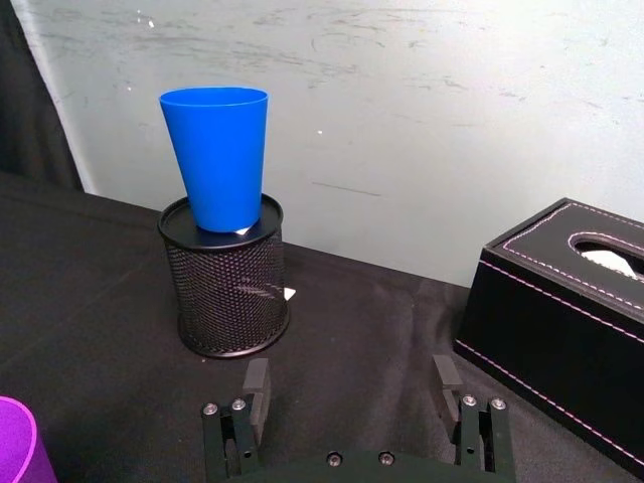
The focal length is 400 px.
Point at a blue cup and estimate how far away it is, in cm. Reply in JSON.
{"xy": [215, 123], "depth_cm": 21.4}
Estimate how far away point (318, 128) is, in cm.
64.4
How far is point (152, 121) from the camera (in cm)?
78.3
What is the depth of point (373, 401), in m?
0.263
